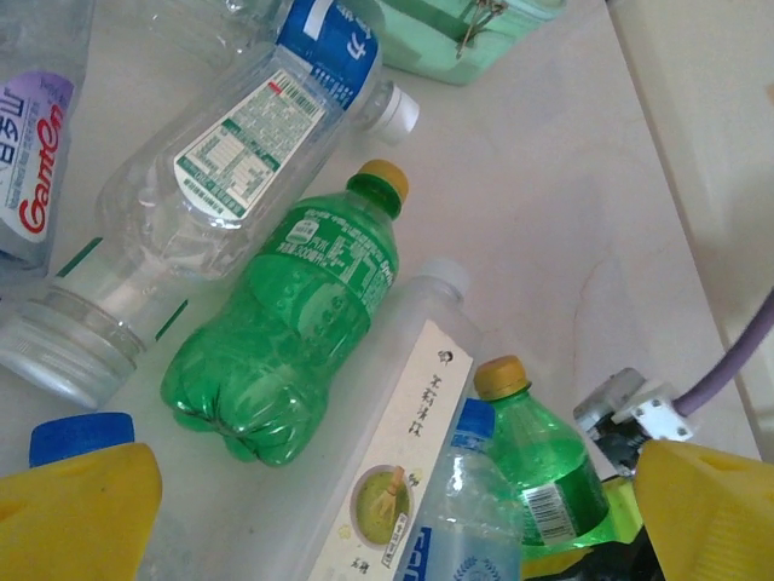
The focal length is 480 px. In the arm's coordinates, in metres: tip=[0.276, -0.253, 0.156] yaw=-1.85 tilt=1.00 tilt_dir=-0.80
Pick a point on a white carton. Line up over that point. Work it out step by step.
White carton: at (399, 473)
Going straight down, the gripper lands at: (194, 473)
Gap right in the picture ≈ 0.063 m
Gap up in the picture ≈ -0.001 m
Picture right, in the arm's axes = (cos(yaw), sin(yaw)) = (cos(-1.85), sin(-1.85)) = (-0.276, -0.961)
Picture up, in the arm's axes = (-sin(yaw), cos(yaw)) = (0.961, -0.276)
Move = gap right · picture right + gap up · picture up = 0.063 · (-0.276, -0.961) + (-0.001) · (0.961, -0.276) = (-0.018, -0.060) m
New position = tip + move = (0.276, -0.253) + (-0.018, -0.060) = (0.258, -0.313) m
Length of the move = √((-0.018)² + (-0.060)²) = 0.063 m
Lined up before the move (within 0.02 m)? 0.063 ≥ 0.02, so no
